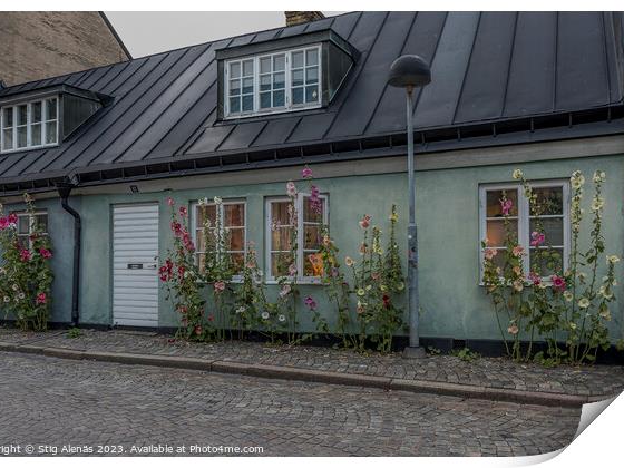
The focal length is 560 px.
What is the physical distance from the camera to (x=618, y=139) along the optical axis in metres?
6.26

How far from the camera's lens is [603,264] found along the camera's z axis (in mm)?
6347

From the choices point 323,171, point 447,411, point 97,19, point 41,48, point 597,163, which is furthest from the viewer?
point 41,48

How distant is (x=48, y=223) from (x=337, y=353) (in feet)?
20.3

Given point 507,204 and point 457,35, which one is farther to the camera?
point 457,35

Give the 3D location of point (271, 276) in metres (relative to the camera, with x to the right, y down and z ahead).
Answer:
(-0.60, 0.63, 8.30)

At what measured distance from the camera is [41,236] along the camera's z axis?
9.99 m

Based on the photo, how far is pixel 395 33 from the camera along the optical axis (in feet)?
30.7

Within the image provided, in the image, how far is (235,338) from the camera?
8.41 meters

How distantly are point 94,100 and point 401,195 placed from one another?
297 inches

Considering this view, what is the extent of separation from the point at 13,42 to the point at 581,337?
1187 cm

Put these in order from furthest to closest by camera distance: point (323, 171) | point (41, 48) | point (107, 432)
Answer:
point (41, 48) > point (323, 171) > point (107, 432)

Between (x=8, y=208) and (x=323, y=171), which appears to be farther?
(x=8, y=208)

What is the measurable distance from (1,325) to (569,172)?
934 cm

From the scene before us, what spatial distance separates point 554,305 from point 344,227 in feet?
9.22

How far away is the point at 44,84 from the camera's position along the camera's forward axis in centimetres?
1313

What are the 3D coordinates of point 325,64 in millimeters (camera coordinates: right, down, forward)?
(214, -2624, 8693)

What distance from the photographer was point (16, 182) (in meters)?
10.2

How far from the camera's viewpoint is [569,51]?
7160 millimetres

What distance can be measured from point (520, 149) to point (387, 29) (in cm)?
399

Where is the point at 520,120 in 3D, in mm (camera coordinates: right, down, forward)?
(2439, -1321, 6620)

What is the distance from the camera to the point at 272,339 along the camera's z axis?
790 cm

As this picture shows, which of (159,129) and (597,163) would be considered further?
(159,129)
